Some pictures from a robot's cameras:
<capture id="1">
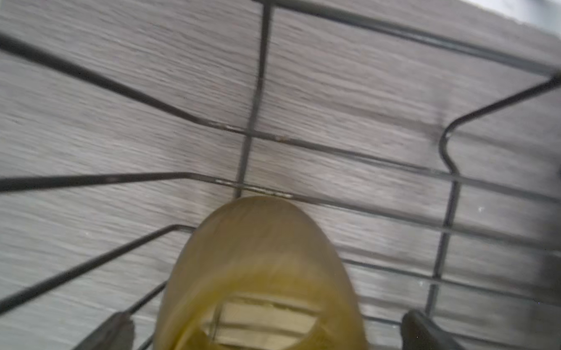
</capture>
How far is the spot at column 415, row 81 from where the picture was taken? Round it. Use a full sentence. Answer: The spot at column 415, row 81 is at a depth of 17 centimeters.
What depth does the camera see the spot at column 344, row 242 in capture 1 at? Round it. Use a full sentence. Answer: The image puts the spot at column 344, row 242 in capture 1 at a depth of 16 centimeters.
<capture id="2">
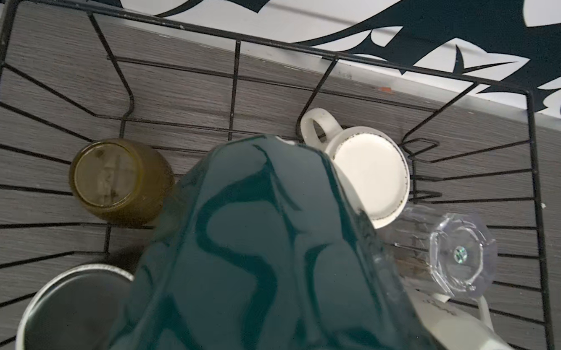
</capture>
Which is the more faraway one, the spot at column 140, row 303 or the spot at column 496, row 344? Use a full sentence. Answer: From the camera's viewpoint, the farther of the spot at column 140, row 303 and the spot at column 496, row 344 is the spot at column 496, row 344.
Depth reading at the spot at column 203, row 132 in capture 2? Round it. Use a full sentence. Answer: The camera depth at the spot at column 203, row 132 in capture 2 is 32 centimeters.
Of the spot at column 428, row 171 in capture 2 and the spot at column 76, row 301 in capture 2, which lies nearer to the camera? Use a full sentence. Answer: Measured from the camera, the closer of the spot at column 428, row 171 in capture 2 and the spot at column 76, row 301 in capture 2 is the spot at column 76, row 301 in capture 2.
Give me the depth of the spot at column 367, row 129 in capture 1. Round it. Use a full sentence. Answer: The estimated depth of the spot at column 367, row 129 in capture 1 from the camera is 16 centimeters.
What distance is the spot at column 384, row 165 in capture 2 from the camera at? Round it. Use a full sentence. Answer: The spot at column 384, row 165 in capture 2 appears at a camera distance of 24 centimeters.
